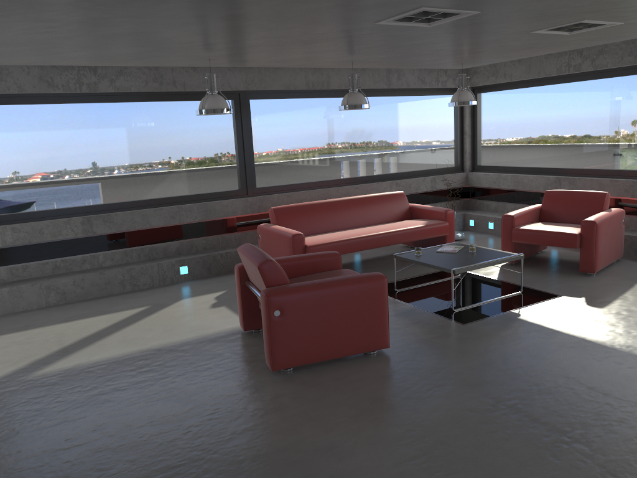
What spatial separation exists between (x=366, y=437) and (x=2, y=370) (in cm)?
327

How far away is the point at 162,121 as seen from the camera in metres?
7.31

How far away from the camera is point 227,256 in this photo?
7.54 m

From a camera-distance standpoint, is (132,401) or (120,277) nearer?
(132,401)

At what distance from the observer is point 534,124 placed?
8814 mm

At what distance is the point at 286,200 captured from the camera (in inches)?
324

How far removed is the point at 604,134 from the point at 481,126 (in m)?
2.34

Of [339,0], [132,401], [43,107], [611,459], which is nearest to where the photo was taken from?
[611,459]

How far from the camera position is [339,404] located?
148 inches

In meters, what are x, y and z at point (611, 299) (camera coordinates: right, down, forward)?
(2.98, 0.61, 5.61)

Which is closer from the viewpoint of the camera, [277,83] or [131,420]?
[131,420]

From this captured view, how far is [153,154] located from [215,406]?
4418 millimetres

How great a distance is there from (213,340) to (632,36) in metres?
5.35

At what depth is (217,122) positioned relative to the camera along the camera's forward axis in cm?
769

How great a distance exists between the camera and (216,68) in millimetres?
7430

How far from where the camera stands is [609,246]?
6638 millimetres

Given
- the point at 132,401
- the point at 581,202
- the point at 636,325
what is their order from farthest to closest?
the point at 581,202 > the point at 636,325 > the point at 132,401

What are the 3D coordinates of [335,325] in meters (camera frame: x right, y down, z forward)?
(0.14, 0.68, 4.35)

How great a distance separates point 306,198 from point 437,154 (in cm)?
279

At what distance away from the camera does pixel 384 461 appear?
309 centimetres

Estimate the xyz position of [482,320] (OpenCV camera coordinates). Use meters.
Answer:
(1.55, 0.77, 5.20)

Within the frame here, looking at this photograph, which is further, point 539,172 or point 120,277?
point 539,172

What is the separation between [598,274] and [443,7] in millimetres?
4135
